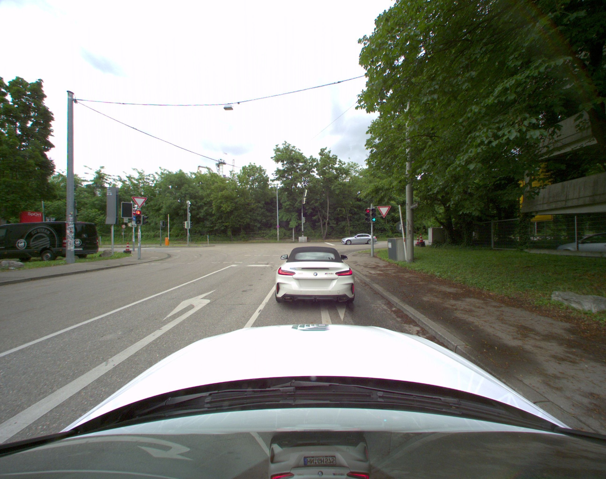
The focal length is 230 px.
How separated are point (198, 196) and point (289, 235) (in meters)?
18.8

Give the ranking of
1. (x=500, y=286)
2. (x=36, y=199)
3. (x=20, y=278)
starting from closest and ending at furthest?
(x=500, y=286)
(x=20, y=278)
(x=36, y=199)

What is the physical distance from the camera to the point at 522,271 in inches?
268

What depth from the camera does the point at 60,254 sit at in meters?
13.1

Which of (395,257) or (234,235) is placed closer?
(395,257)

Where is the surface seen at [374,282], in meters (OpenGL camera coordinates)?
(2.10, -1.35, -7.07)

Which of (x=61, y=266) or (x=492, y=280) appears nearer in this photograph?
(x=492, y=280)

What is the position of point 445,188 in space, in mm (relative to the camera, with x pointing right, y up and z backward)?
(4723, 1677, -7749)

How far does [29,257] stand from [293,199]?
3648 centimetres

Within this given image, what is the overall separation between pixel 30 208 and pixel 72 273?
15.9 m

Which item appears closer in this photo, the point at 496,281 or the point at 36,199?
the point at 496,281

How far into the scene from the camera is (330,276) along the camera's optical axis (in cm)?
475

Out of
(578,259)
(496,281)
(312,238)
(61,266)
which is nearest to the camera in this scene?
(496,281)

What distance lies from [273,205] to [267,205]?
9.94 ft

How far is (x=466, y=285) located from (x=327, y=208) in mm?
35068

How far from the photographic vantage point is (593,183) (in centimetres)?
946

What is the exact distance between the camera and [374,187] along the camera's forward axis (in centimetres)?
1666

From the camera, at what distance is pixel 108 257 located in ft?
49.3

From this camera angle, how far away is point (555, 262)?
781cm

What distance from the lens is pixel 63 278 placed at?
875 centimetres

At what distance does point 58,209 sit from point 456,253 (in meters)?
59.3

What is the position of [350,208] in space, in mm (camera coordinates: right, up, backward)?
(8443, 5698, -44161)

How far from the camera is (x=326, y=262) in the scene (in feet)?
17.0
